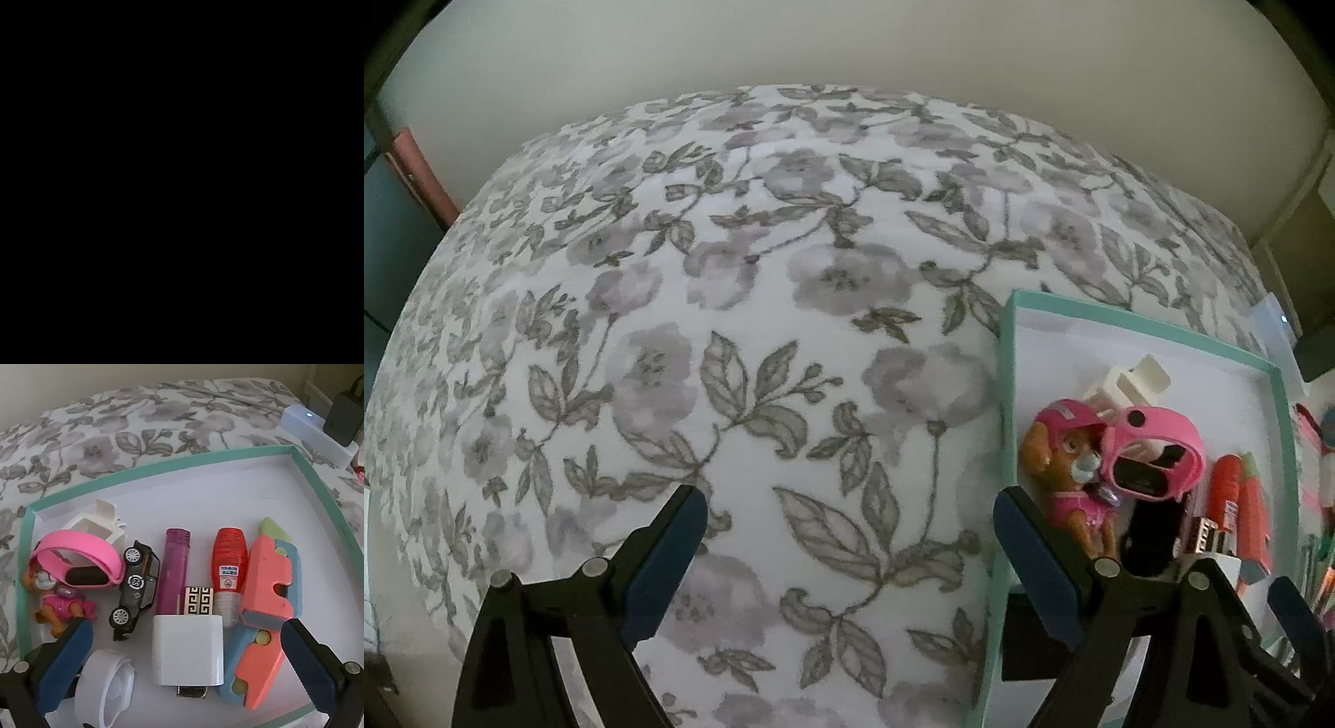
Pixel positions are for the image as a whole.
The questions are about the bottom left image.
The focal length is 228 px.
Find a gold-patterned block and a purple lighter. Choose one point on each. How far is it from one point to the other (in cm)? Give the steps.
Gold-patterned block: at (198, 600), depth ~ 15.7 cm
Purple lighter: at (175, 569), depth ~ 17.4 cm
Difference in the image plane ~ 2.7 cm
Depth difference = 17.4 - 15.7 = 1.7 cm
Distance = sqrt(difference in the image plane**2 + depth difference**2) = sqrt(2.7**2 + 1.7**2) = 3.2 cm
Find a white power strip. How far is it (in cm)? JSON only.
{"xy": [317, 434], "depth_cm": 23.3}
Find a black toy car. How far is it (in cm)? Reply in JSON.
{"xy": [136, 588], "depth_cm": 15.0}
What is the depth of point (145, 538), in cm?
19.8
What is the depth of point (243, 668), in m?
0.131
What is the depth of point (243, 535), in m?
0.177
